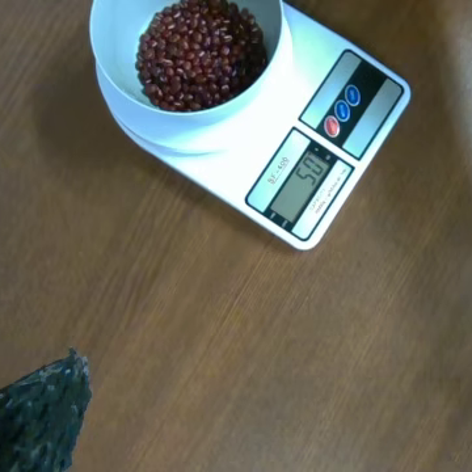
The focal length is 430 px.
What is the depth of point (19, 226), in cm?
33.4
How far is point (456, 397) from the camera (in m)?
0.314
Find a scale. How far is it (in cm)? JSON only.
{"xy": [314, 126], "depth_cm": 31.7}
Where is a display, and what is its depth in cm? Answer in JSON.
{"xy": [308, 175], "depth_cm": 31.6}
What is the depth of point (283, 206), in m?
0.313
